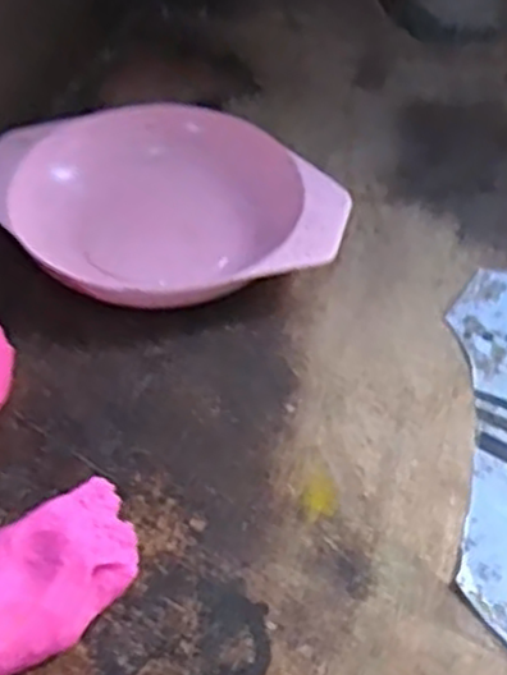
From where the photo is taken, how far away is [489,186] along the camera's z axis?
53.1cm

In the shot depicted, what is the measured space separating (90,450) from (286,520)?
0.092 meters

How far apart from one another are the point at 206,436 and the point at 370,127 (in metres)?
0.249

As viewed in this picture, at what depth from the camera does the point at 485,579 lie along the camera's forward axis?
1.170ft

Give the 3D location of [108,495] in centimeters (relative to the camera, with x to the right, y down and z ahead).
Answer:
(-5.5, 6.0, 34.7)

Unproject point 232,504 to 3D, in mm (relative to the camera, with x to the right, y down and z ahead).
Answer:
(-9, 70, 379)

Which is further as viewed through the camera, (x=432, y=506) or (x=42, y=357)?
(x=42, y=357)

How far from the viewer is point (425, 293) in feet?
1.547

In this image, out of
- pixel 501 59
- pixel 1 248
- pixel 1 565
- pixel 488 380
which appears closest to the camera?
pixel 1 565

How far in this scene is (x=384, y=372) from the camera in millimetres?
433

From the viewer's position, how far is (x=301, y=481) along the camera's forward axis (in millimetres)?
389

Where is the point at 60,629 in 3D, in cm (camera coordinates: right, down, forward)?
(-6.8, 10.3, 31.5)

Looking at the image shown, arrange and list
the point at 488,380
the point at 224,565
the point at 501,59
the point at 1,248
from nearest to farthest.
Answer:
1. the point at 224,565
2. the point at 488,380
3. the point at 1,248
4. the point at 501,59

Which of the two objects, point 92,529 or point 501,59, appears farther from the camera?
point 501,59

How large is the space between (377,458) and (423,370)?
58mm

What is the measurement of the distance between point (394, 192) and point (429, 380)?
138mm

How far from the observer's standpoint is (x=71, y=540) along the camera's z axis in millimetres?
326

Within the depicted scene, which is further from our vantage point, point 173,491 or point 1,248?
point 1,248

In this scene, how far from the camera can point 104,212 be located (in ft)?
1.640

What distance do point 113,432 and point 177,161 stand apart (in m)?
0.173

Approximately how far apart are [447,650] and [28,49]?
388mm

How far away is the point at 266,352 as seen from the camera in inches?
17.35

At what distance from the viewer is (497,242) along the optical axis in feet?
1.634
